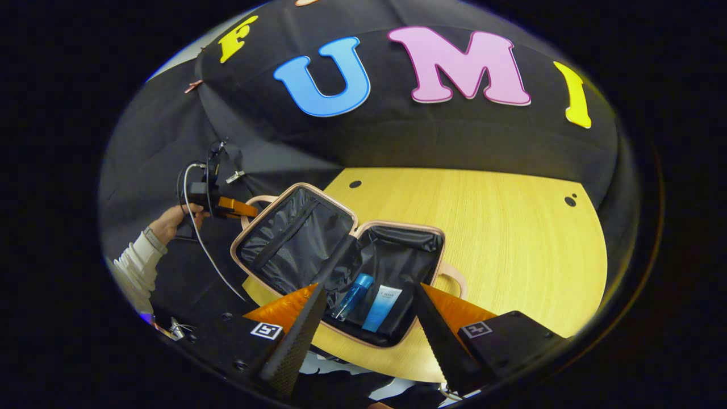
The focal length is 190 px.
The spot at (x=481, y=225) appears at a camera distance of 44.5 centimetres.
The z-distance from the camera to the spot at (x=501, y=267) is 32.9 centimetres.
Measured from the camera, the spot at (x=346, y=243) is 41.1 centimetres away.
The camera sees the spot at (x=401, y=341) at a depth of 22.0 centimetres.
